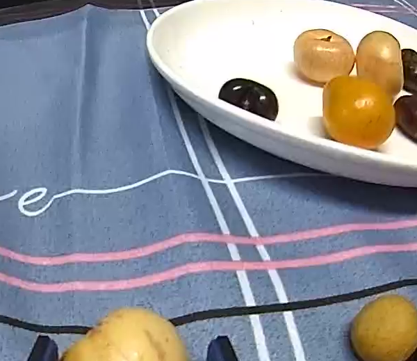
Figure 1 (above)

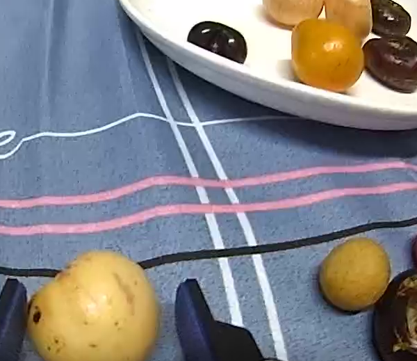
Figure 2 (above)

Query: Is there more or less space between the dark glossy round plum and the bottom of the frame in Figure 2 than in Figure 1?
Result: more
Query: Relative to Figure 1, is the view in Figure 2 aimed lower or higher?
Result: lower
